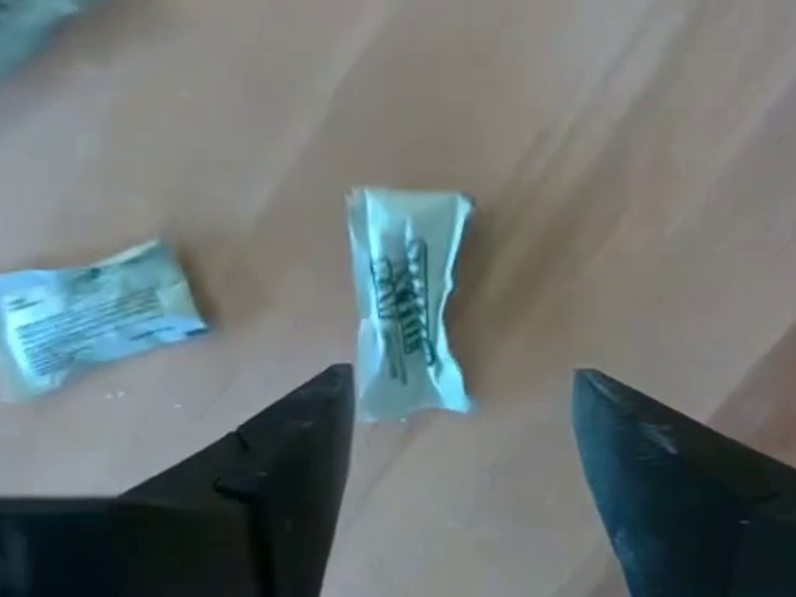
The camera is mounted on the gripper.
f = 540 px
**Ignoring left-right and up-down, how far ahead of the fingers along the approach axis is the green-and-white Truvia sachet at [407, 223]? No need to be exact.**
Estimated 4 centimeters.

**Does the green-and-white Truvia sachet at [407, 223] lie left or right of the jaws?**
Left, as far as I can tell.

**In the hand cam, gripper up or down to aim squarely at the green-and-white Truvia sachet at [407, 223]?**
It has to go up to point at the green-and-white Truvia sachet at [407, 223].

